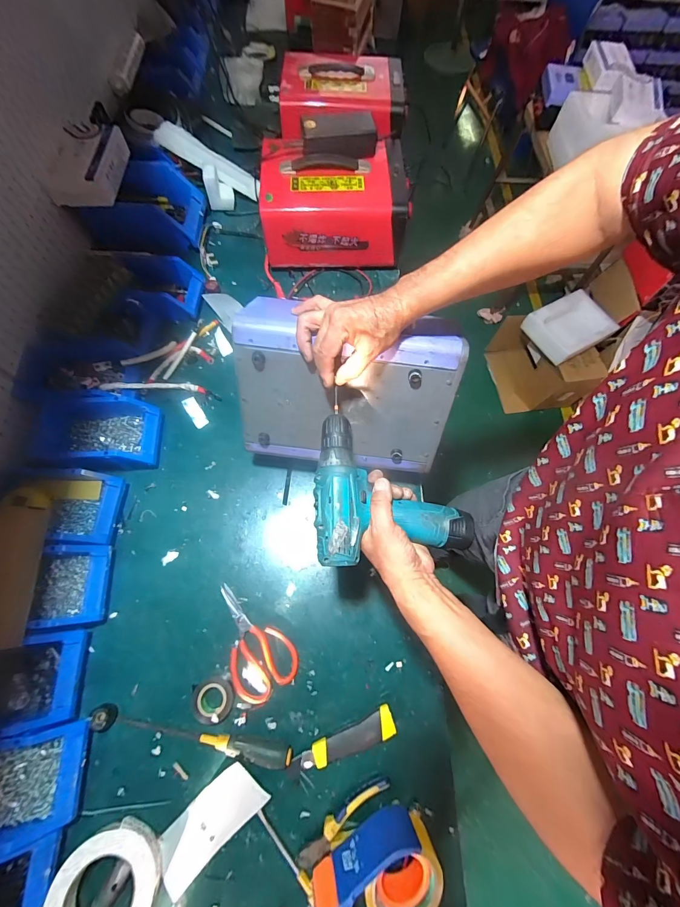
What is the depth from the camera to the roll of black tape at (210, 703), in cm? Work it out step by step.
Edges: (213, 677), (213, 725)
Physical size across the view ≈ 7.0 cm
Apparent size = 725 − 677 = 48 px
Focal length ≈ 340 px
Depth = focal length × physical size / apparent size = 340 × 7.0 / 48 = 49.6 cm
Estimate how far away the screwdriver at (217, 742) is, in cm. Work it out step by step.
Edges: (118, 717), (291, 761)
Physical size across the view ≈ 25.3 cm
Apparent size = √((291 − 118)² + (761 − 717)²) = 179 px
Depth = focal length × physical size / apparent size = 340 × 25.3 / 179 = 48.1 cm
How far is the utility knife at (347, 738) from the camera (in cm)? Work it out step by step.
Edges: (299, 769), (393, 718)
Physical size across the view ≈ 15.8 cm
Apparent size = √((393 − 299)² + (769 − 718)²) = 107 px
Depth = focal length × physical size / apparent size = 340 × 15.8 / 107 = 50.2 cm
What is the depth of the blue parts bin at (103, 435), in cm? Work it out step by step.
Edges: (36, 426), (161, 434)
Physical size across the view ≈ 22.7 cm
Apparent size = √((161 − 36)² + (434 − 426)²) = 125 px
Depth = focal length × physical size / apparent size = 340 × 22.7 / 125 = 61.7 cm
